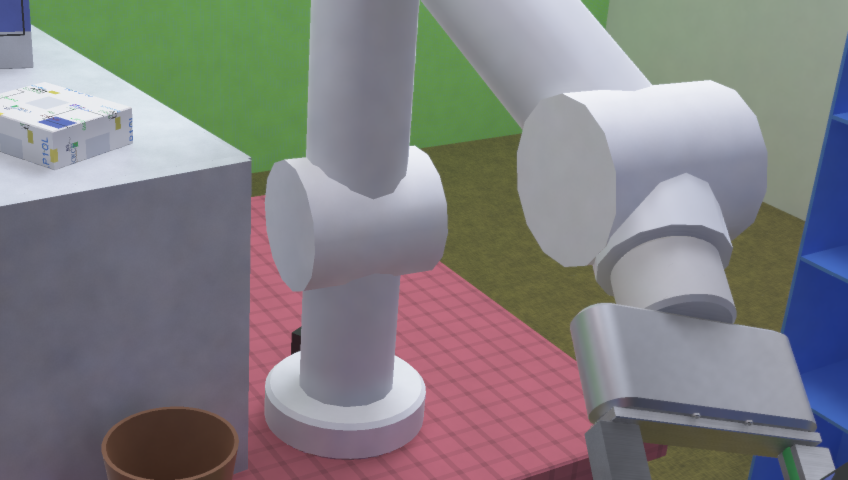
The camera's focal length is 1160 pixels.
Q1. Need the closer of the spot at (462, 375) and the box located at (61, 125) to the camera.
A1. The box located at (61, 125)

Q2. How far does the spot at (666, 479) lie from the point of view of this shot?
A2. 236.5 cm

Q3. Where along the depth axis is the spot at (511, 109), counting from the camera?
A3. 73.6 cm

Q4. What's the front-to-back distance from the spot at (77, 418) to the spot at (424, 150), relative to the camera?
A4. 328.5 cm

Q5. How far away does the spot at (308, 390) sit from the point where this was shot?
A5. 95.9 cm

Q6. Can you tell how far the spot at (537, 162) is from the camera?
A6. 71.2 cm

